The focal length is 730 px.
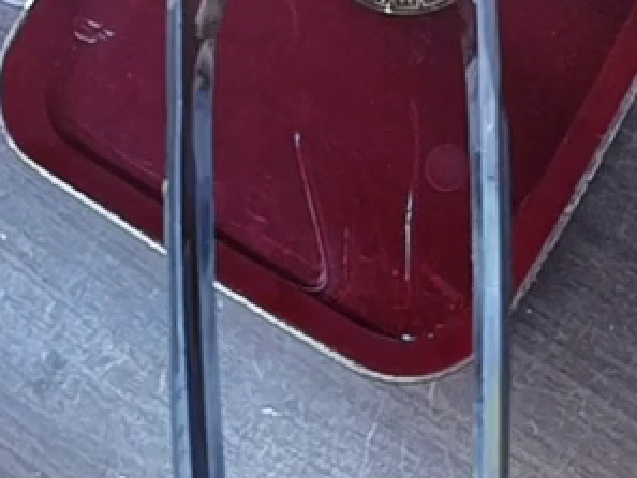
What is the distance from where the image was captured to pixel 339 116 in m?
0.212

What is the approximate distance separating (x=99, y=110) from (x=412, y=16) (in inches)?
3.95

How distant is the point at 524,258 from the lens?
0.640 feet

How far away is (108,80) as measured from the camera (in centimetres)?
21.7

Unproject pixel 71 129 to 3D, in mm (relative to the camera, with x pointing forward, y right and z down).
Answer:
(219, -78, -34)

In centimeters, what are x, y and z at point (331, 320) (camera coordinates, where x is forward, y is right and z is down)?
(20.8, 0.4, 2.3)

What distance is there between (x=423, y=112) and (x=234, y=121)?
56 millimetres

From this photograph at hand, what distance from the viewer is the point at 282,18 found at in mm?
212

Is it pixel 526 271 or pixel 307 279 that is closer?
pixel 526 271

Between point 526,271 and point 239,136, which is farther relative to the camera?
point 239,136

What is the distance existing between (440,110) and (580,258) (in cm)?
6.1

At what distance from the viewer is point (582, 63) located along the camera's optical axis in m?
0.205

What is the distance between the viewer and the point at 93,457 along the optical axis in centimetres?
22.5

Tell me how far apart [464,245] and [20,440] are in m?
0.160

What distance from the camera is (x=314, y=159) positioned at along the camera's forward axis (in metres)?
0.213

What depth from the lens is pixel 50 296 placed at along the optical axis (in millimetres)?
224

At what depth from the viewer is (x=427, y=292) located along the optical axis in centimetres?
21.2

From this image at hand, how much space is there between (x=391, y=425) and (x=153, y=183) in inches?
4.06

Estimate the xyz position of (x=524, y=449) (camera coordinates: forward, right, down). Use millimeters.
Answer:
(213, 64, 65)

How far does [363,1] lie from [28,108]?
0.354 feet
